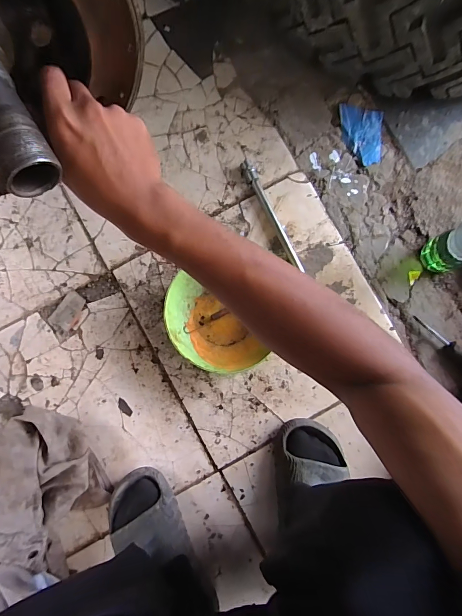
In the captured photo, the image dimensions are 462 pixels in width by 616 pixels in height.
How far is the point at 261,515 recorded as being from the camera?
1.866ft

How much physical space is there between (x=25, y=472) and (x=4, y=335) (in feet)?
0.819

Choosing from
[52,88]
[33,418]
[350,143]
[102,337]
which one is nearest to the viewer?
[52,88]

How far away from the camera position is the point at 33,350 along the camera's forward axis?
60.2 cm

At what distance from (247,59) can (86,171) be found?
560mm

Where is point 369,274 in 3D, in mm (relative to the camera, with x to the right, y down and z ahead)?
(254, -59, 648)

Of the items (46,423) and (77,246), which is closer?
(46,423)

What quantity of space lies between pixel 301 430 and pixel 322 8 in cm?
65.7

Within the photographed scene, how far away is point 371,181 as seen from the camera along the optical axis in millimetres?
673

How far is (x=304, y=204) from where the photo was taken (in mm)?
656

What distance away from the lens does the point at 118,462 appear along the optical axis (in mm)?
578

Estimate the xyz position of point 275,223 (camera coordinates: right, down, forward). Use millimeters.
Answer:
(79, -151, 634)

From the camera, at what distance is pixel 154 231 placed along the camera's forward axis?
0.291m

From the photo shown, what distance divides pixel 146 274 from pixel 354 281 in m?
0.381

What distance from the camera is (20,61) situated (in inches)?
10.83

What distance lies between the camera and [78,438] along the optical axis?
54.4 cm

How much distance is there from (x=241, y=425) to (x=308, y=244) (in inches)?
13.77

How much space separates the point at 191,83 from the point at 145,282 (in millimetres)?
389

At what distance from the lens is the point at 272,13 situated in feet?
1.971

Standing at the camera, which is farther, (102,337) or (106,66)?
(102,337)

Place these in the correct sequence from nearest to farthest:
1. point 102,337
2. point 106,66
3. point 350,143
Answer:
point 106,66, point 102,337, point 350,143

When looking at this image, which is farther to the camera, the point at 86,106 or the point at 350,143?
the point at 350,143

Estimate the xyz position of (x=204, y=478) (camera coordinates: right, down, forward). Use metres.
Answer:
(-0.048, 0.299, 0.582)
